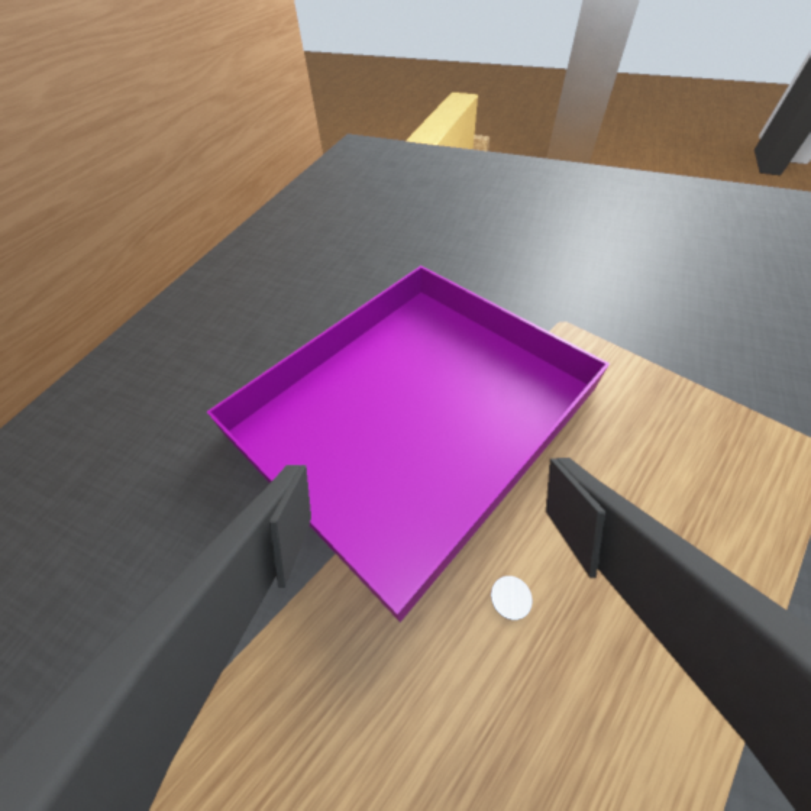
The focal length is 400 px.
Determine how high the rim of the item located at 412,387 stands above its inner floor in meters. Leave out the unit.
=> 0.031
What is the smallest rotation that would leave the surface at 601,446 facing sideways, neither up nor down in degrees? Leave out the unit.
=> 90
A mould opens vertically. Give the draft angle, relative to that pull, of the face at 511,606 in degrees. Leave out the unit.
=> 90
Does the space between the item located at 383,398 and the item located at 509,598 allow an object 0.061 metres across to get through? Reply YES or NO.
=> NO
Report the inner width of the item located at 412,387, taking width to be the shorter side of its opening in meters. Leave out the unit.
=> 0.201
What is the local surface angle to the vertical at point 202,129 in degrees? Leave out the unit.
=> 0
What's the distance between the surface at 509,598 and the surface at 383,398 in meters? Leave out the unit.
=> 0.181
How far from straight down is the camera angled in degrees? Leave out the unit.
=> 36
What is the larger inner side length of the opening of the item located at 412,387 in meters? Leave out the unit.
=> 0.243
